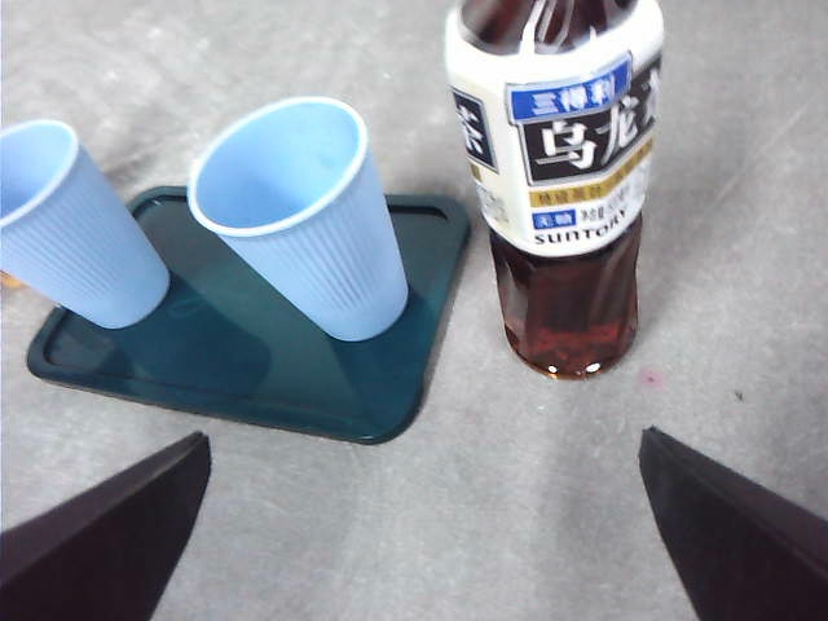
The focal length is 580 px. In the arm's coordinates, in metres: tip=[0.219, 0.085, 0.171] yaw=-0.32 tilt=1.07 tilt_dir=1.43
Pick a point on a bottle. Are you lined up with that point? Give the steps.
Bottle: at (553, 78)
Going straight down, the gripper lands at: (535, 603)
Gap right in the image ≈ 0.040 m
Gap up in the image ≈ 0.085 m
Image right, in the arm's axes = (cos(yaw), sin(yaw)) = (cos(-0.32), sin(-0.32)) = (0.949, -0.315)
Image up, in the arm's axes = (-sin(yaw), cos(yaw)) = (0.315, 0.949)
Move = gap right × image right + gap up × image up = 0.040 × (0.949, -0.315) + 0.085 × (0.315, 0.949) = (0.065, 0.068) m
Goal = tip + move = (0.219, 0.085) + (0.065, 0.068) = (0.284, 0.153) m
Distance to move = √(0.065² + 0.068²) = 0.094 m
Lined up (within 0.02 m)? 0.094 ≥ 0.02, so no
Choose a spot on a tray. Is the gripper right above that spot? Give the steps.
Tray: at (225, 349)
Going straight down, the gripper lands at: (535, 603)
Gap right in the image ≈ -0.159 m
Gap up in the image ≈ 0.137 m
Image right, in the arm's axes = (cos(yaw), sin(yaw)) = (cos(-0.32), sin(-0.32)) = (0.949, -0.315)
Image up, in the arm's axes = (-sin(yaw), cos(yaw)) = (0.315, 0.949)
Move = gap right × image right + gap up × image up = -0.159 × (0.949, -0.315) + 0.137 × (0.315, 0.949) = (-0.108, 0.180) m
Goal = tip + move = (0.219, 0.085) + (-0.108, 0.180) = (0.111, 0.265) m
Distance to move = √((-0.108)² + 0.180²) = 0.210 m
Lined up (within 0.02 m)? 0.210 ≥ 0.02, so no
